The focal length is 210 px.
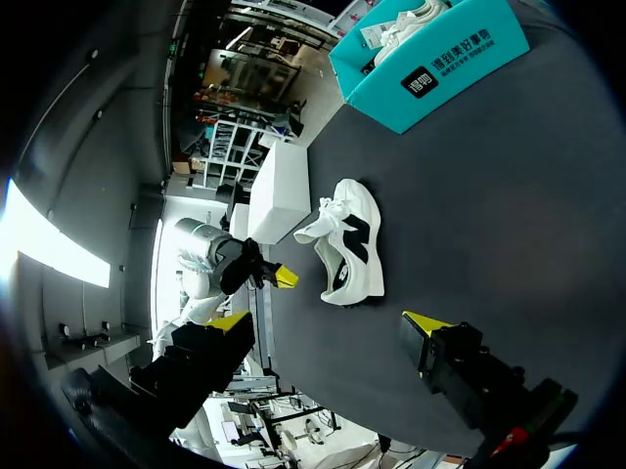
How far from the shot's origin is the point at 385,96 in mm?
292

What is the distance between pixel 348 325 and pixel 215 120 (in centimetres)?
355.3

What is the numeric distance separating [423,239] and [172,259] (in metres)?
5.030

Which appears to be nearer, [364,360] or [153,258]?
[364,360]

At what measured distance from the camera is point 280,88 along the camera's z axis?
4172mm

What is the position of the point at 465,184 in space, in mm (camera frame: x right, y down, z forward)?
(223, -91, 271)

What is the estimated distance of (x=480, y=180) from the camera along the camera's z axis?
246 millimetres

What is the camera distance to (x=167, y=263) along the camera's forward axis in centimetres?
364.4

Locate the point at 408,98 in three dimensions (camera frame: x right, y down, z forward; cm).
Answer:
(14.9, -26.3, 29.2)

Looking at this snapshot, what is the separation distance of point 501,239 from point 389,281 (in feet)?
0.757

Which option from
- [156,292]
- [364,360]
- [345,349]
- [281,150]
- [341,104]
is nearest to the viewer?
[364,360]

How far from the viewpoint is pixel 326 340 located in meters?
0.553

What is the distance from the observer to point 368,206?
1.404 ft

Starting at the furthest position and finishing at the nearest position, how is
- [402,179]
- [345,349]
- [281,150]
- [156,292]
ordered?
[156,292]
[281,150]
[345,349]
[402,179]

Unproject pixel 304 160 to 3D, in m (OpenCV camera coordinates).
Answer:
(-0.090, -0.315, 0.766)

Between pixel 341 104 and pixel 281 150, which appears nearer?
pixel 281 150

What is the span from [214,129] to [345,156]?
3352mm

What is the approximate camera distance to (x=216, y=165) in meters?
4.154

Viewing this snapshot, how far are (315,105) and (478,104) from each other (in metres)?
3.223

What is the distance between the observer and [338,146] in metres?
0.600

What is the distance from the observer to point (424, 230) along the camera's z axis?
1.106 ft

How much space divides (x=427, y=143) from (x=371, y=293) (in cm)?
32.0
